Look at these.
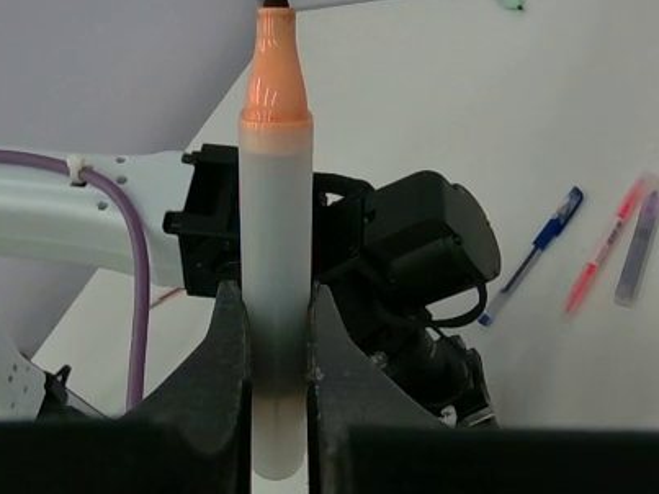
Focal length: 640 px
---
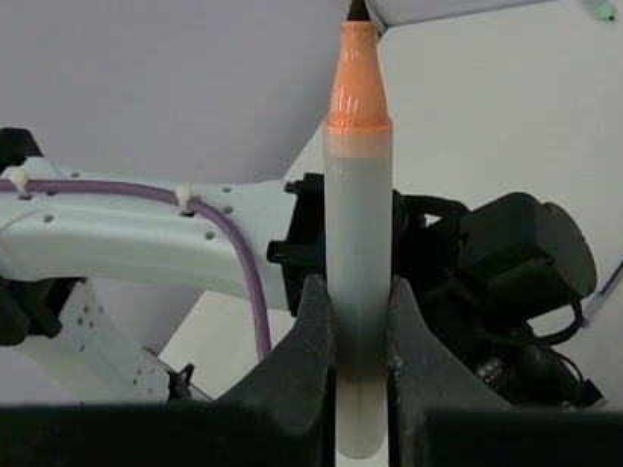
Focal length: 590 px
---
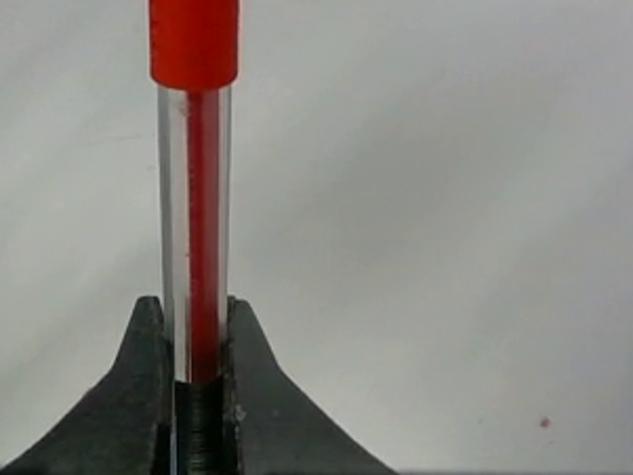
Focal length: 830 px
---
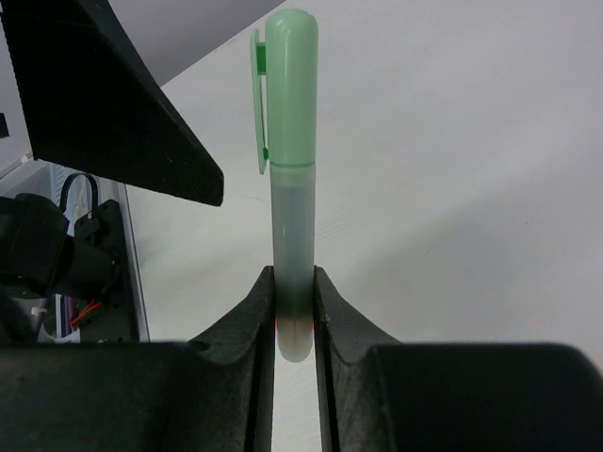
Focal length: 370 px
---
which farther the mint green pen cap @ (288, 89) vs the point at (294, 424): point at (294, 424)
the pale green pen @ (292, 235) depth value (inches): 5
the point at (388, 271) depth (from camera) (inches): 12
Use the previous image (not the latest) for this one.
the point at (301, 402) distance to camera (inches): 4
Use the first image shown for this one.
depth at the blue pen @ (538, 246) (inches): 22
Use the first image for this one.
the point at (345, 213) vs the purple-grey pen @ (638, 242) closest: point at (345, 213)
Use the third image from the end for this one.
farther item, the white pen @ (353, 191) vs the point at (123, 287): point at (123, 287)
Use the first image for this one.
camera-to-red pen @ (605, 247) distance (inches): 21
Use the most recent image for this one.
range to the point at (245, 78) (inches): 19
